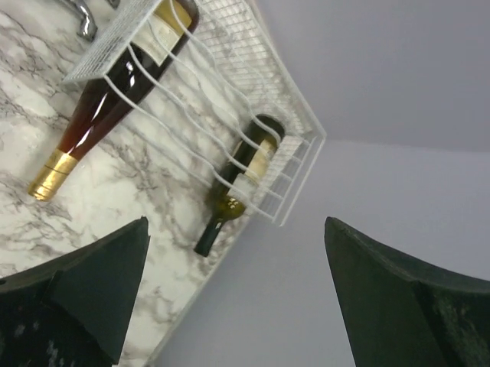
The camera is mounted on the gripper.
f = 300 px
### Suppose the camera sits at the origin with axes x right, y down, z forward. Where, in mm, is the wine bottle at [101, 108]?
[-181, -95, 370]

